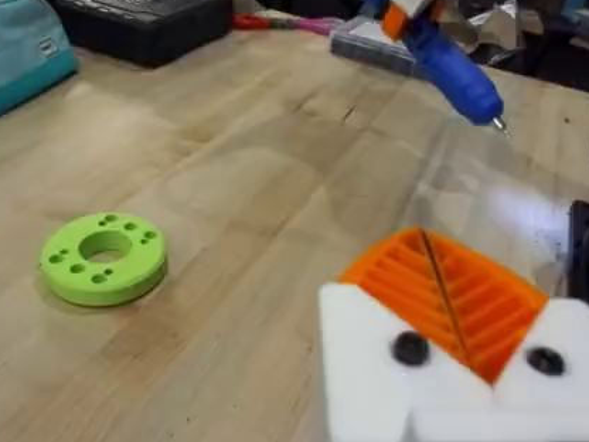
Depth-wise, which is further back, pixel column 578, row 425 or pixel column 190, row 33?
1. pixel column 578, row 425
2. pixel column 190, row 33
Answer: 2.
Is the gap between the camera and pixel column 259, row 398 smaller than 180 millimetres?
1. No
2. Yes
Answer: 1.
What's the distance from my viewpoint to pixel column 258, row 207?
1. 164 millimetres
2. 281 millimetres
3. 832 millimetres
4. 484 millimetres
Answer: 4.
